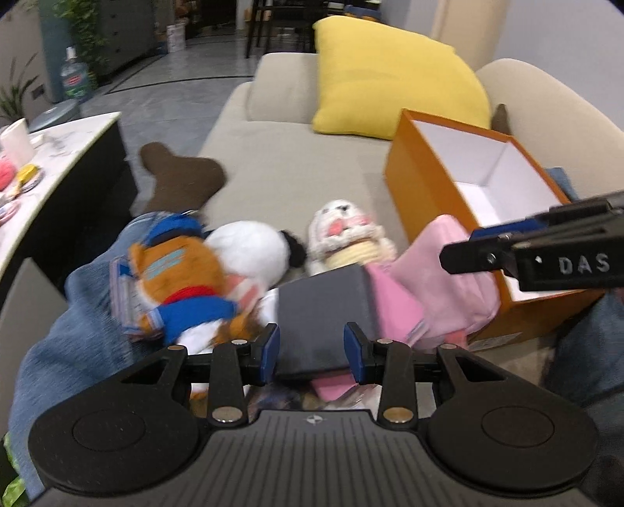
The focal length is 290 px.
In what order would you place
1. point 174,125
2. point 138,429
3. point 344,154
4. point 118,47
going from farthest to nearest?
point 118,47
point 174,125
point 344,154
point 138,429

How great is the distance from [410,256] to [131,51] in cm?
353.1

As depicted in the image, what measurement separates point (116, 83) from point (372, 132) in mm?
2823

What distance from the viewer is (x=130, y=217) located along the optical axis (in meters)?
0.77

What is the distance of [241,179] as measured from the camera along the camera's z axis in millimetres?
428

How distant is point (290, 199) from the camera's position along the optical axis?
0.40 m

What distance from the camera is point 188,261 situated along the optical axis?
187mm

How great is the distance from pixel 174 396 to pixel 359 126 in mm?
530

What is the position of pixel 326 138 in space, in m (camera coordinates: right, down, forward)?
(0.021, -0.228, 0.505)

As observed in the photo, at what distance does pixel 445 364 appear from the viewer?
3.18 inches

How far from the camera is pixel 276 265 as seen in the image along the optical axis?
26.7cm

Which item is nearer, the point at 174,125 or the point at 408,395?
the point at 408,395

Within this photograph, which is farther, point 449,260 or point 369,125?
point 369,125

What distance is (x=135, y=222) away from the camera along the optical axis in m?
0.27

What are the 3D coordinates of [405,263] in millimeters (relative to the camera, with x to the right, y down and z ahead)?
(75, 2, 234)

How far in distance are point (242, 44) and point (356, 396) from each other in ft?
12.55

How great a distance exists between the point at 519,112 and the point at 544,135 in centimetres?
10.9

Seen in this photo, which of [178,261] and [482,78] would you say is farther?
[482,78]

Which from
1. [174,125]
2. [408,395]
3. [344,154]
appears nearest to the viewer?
[408,395]

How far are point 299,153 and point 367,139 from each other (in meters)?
0.14

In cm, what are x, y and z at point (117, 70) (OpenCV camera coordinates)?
(-206.5, -199.8, 201.6)

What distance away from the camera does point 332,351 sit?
180 mm

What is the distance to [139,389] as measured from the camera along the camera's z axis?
62 millimetres
